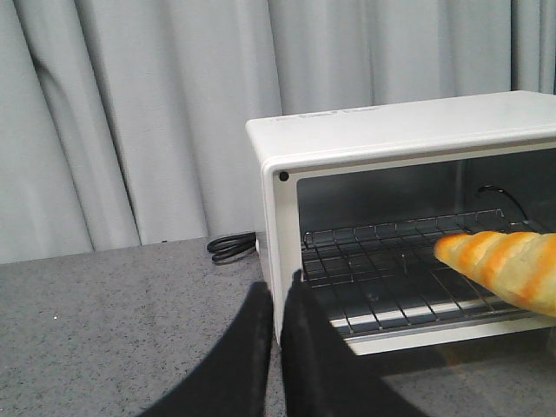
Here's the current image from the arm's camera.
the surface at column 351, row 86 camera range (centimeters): 65.9
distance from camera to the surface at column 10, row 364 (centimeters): 43.7
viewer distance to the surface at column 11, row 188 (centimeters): 63.0
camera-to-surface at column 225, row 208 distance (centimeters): 70.6
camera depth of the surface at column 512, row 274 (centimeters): 32.7
